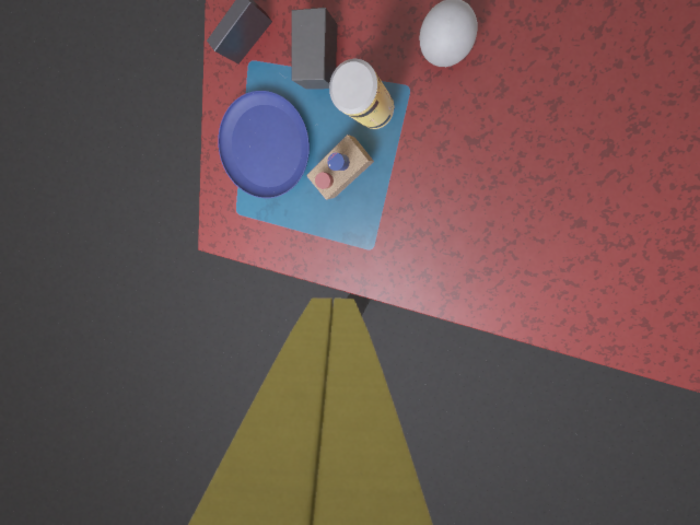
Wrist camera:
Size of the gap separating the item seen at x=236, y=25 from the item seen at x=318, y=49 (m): 0.054 metres
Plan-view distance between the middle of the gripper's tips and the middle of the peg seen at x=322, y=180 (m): 0.133 metres
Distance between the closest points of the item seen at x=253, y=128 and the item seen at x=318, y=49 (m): 0.029 metres
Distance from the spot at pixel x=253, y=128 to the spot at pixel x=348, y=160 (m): 0.185 metres
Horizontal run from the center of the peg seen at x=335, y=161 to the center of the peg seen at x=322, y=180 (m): 0.035 metres
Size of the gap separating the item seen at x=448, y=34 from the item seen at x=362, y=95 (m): 0.058 metres
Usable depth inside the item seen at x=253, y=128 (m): 0.011 metres
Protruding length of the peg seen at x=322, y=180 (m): 0.015 metres
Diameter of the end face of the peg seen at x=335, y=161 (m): 0.023 metres
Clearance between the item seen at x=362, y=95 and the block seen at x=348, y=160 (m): 0.022 metres
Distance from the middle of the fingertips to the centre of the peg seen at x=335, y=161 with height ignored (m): 0.121 metres
